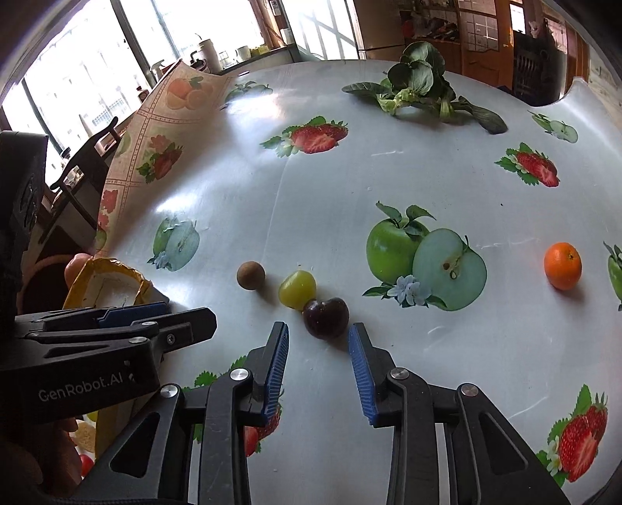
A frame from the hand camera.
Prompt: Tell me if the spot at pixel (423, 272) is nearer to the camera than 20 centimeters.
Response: Yes

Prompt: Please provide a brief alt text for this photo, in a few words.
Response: Robot gripper facing produce on a fruit-patterned table

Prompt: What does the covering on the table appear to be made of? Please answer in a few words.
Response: Shiny plastic or vinyl

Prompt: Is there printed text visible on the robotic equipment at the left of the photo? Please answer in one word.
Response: Yes

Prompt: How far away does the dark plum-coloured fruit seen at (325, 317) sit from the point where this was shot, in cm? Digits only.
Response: 13.6

